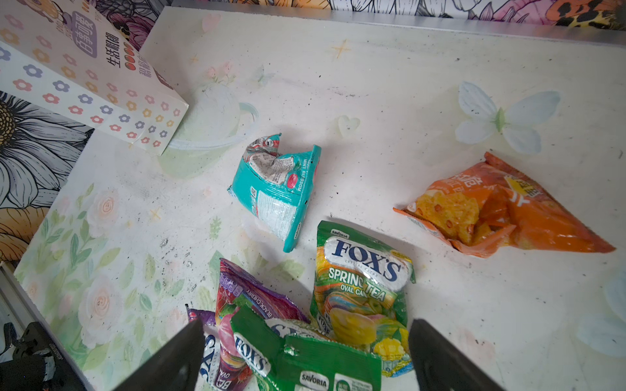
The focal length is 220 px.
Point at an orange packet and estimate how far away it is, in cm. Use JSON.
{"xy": [503, 210], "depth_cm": 18.5}
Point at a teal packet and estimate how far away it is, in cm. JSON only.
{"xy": [272, 182], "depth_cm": 27.1}
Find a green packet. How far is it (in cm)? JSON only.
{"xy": [294, 363], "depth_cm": 17.3}
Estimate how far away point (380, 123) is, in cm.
31.6
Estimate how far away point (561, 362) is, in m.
0.207
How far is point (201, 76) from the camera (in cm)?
45.6
